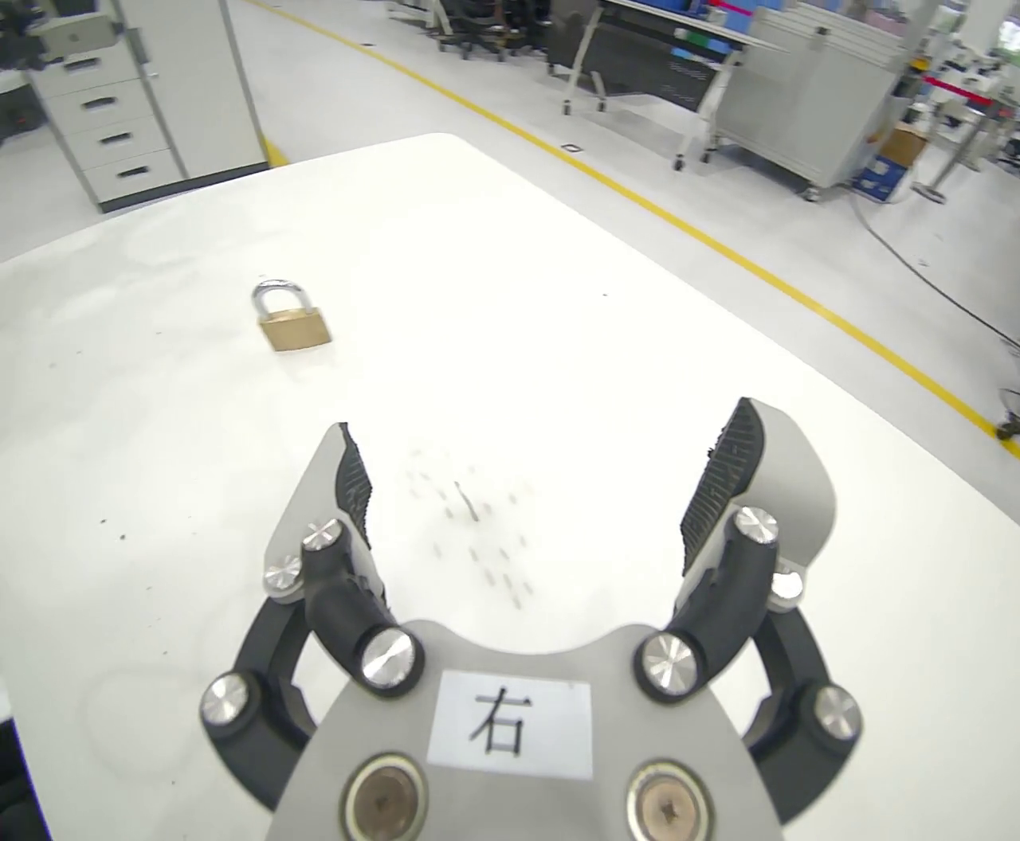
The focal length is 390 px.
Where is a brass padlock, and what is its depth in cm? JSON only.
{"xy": [288, 328], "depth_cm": 29.5}
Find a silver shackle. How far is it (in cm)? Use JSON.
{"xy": [292, 287], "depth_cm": 29.6}
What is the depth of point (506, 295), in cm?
36.2
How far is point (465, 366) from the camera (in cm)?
30.7
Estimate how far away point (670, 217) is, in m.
1.975
